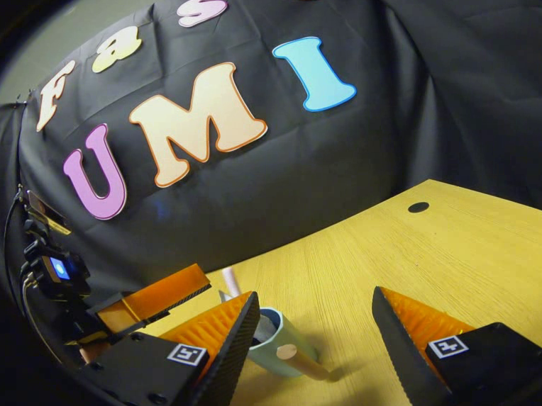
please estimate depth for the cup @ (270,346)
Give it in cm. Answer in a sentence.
The range from the camera to the cup @ (270,346) is 18.6cm.
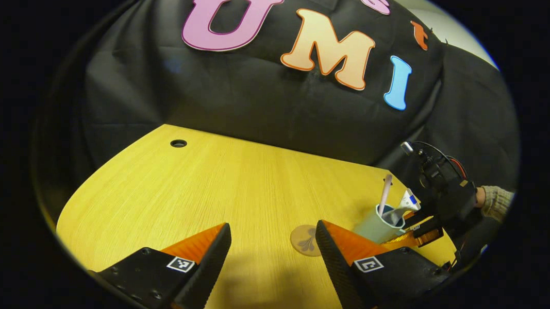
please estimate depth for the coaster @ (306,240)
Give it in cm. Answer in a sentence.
The range from the camera to the coaster @ (306,240) is 26.7cm.
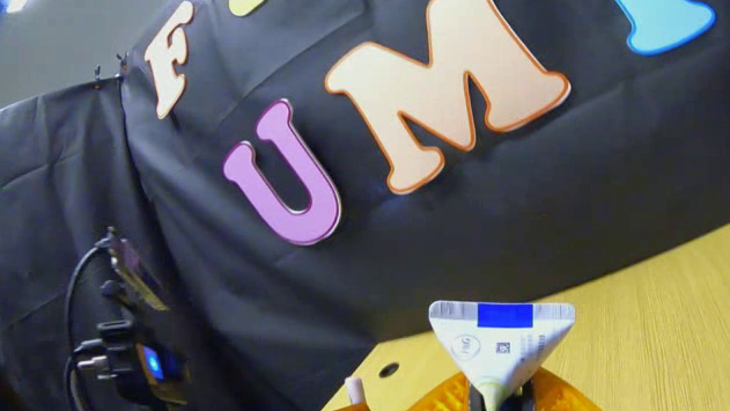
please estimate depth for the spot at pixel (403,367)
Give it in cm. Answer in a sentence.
The range from the camera to the spot at pixel (403,367) is 66.4cm.
